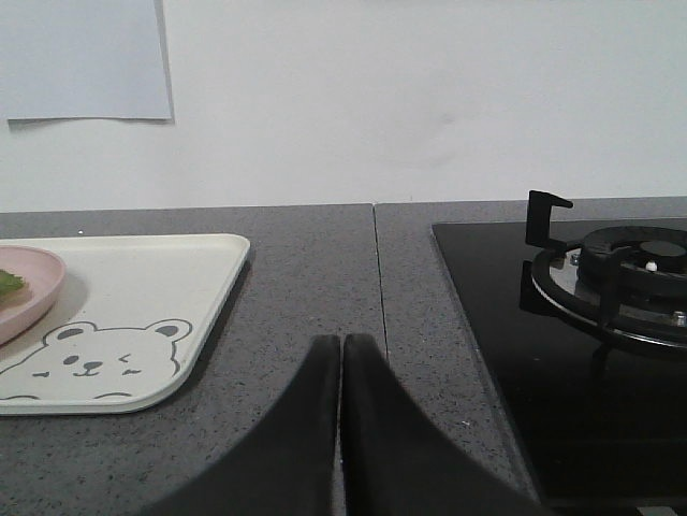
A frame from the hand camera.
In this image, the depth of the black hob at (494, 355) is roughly 33.7 cm.
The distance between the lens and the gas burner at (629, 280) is 37.6 cm.
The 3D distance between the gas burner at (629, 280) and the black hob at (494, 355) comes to 12.0 cm.
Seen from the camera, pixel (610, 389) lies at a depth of 30.3 cm.
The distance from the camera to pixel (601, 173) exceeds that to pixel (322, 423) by 58.5 cm.
